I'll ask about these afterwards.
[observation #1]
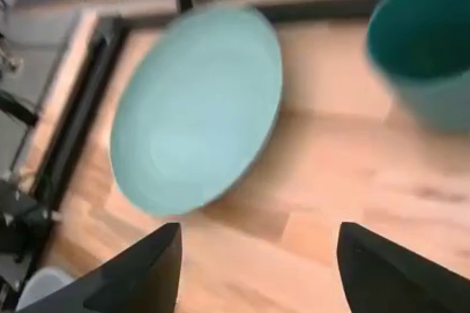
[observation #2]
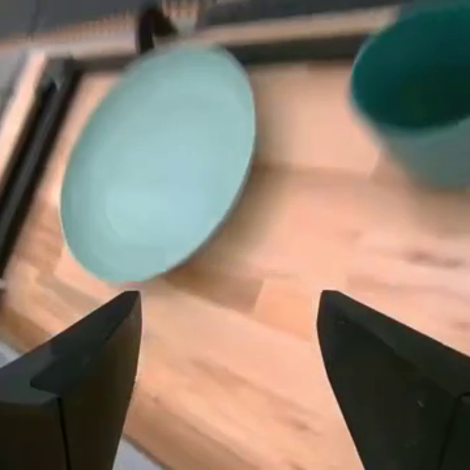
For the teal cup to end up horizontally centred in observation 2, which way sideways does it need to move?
left
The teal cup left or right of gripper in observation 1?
right
